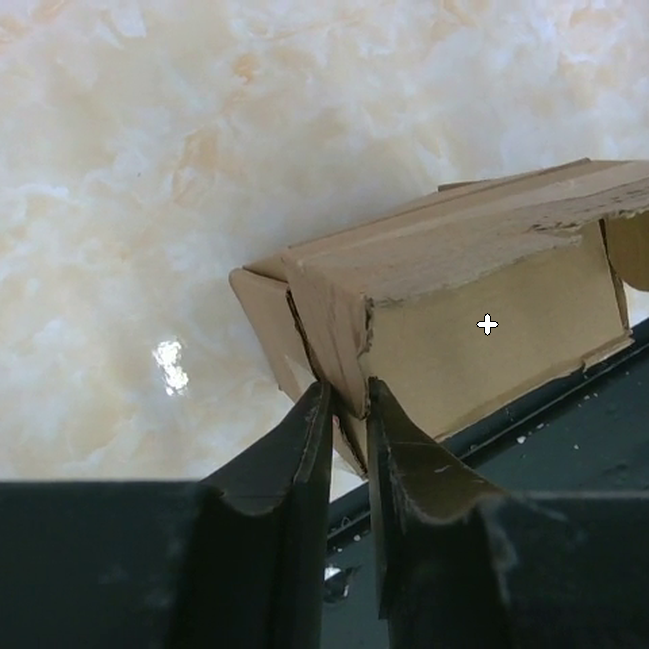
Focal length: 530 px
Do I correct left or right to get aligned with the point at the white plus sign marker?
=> Right.
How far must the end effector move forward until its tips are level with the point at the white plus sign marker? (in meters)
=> 0.023 metres.
